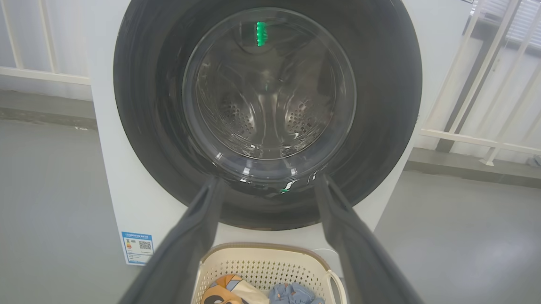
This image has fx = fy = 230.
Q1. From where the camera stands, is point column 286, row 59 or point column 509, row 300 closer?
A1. point column 286, row 59

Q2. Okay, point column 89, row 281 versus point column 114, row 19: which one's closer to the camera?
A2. point column 114, row 19

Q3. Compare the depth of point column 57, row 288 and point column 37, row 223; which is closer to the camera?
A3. point column 57, row 288

